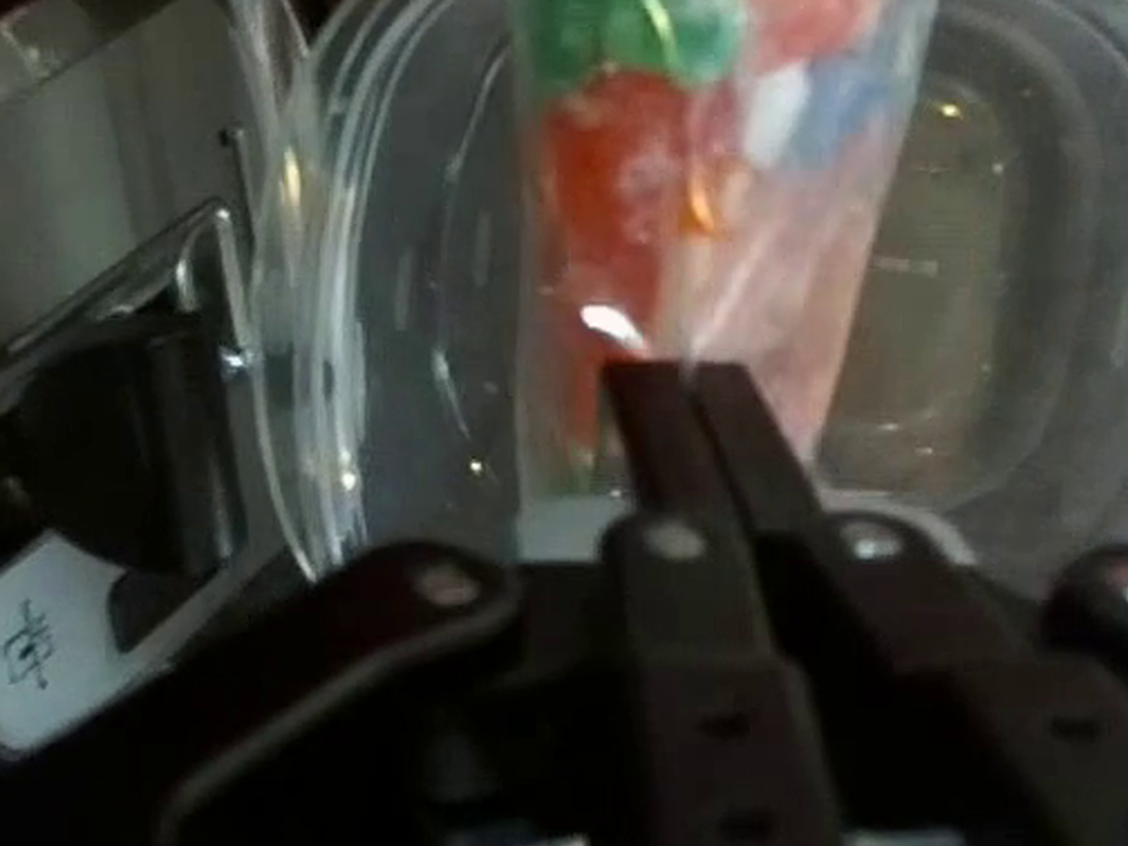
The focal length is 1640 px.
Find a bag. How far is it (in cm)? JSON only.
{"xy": [712, 52], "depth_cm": 16.6}
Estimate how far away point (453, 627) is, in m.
0.115
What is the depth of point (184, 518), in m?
0.232
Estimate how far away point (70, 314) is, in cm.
24.9
